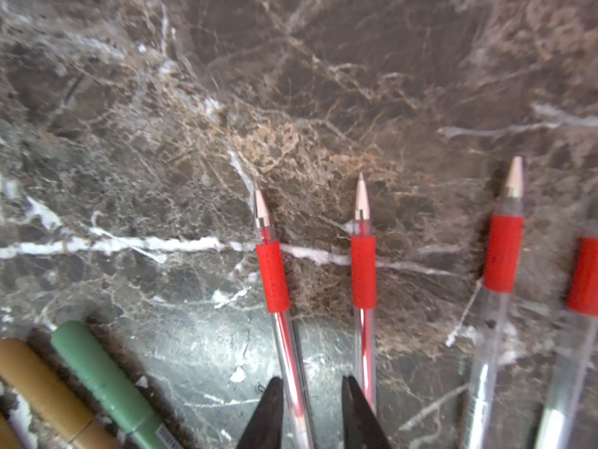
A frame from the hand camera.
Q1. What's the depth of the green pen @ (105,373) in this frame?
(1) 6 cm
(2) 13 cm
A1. 2

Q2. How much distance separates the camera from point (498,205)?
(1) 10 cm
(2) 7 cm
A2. 1

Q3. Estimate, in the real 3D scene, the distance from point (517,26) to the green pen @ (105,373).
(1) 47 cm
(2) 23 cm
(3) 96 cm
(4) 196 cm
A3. 2

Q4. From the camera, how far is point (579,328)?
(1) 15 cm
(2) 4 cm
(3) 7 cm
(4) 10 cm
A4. 4

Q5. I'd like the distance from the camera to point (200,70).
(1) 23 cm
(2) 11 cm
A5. 2

